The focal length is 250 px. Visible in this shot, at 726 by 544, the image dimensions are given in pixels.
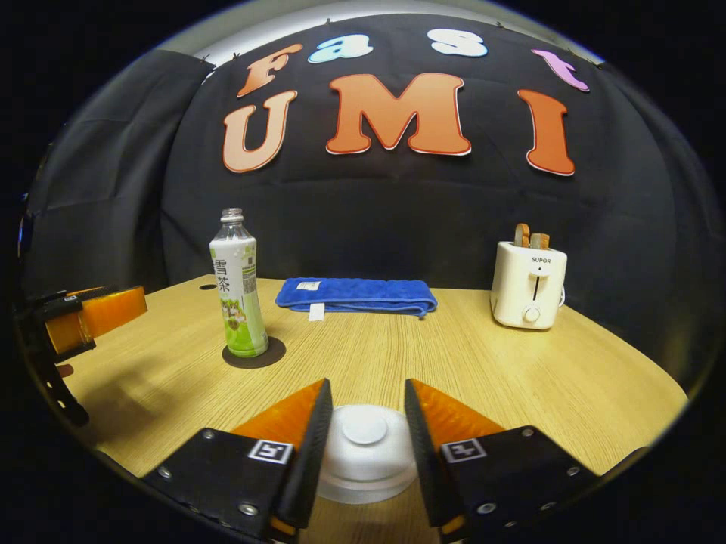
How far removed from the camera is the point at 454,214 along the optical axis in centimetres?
64.4

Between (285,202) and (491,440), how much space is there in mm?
783

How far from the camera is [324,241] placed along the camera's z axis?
0.73 m

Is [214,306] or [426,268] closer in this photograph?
[214,306]

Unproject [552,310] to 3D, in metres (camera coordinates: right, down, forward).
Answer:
(0.383, 0.084, 0.377)

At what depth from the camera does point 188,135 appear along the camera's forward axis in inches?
27.92

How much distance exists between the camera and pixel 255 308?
308mm

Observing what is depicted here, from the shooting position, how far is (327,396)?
0.415 feet

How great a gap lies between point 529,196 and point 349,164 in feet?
1.82

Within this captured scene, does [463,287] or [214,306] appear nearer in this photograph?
[214,306]

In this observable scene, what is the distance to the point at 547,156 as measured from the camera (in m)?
0.52

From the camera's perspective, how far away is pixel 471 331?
42.6 cm

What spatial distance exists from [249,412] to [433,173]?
2.350 feet

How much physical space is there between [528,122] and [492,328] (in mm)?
733

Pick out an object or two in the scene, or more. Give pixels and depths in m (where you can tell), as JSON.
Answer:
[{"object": "lid", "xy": [364, 450], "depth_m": 0.095}, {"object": "table", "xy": [560, 385]}, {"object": "bottle", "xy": [237, 292], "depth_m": 0.280}]

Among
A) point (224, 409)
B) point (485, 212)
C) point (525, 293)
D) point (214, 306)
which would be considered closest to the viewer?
point (224, 409)

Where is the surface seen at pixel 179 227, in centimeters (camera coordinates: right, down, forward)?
(-82.1, -23.2, 84.8)

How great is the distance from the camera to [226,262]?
0.26 m
